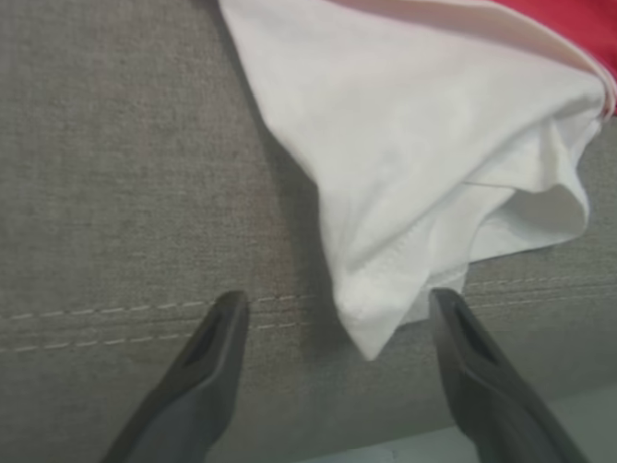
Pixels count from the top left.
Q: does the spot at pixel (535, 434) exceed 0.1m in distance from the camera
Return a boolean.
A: false
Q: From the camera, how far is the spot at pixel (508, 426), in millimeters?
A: 64mm
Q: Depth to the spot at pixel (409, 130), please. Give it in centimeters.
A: 12.3cm
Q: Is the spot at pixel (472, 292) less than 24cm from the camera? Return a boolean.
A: true
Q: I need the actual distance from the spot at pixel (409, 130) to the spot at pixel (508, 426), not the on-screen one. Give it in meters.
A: 0.082m
